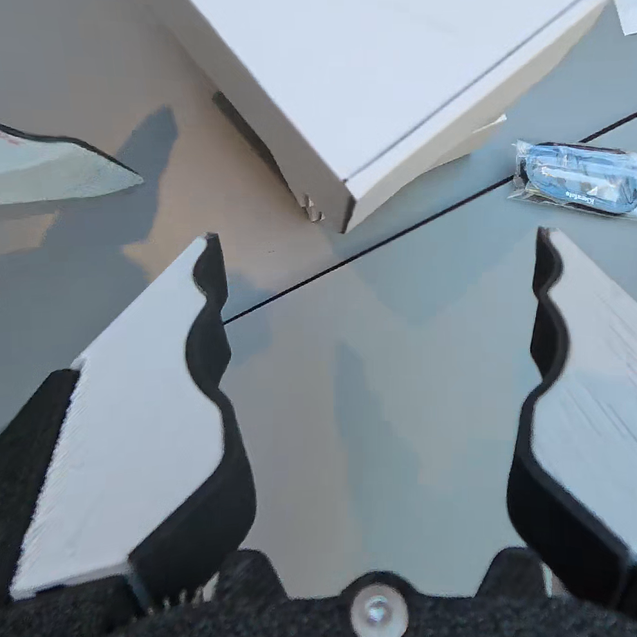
Which lies at the greater depth: the spot at [300, 273] or the spot at [213, 57]? the spot at [300, 273]
Checking: how far is the spot at [73, 392] from my camera right now? about 8.9 cm
Guess how far the spot at [63, 606] is from the lens. about 6.3 cm
What distance separates the spot at [410, 195] from the camera? about 29.7 cm
Range to the spot at [107, 172]? about 16.2 cm
Report the depth value at the spot at [240, 571]. about 6.2 cm
